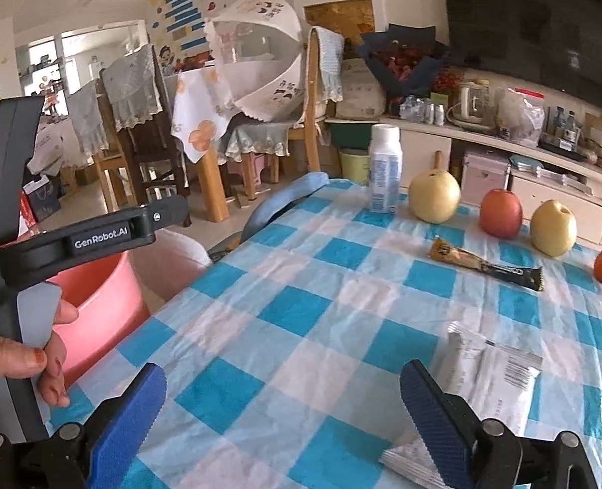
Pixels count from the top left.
- Determine the distance from point (29,260) to the bottle at (385,168). Measure in inches.
- ~16.7 inches.
- Work out which of the bottle at (385,168) and point (209,243) is closer to the camera.
- The bottle at (385,168).
- From where this photo was taken, how far away is point (426,75), in inches?
- ~46.6 inches.
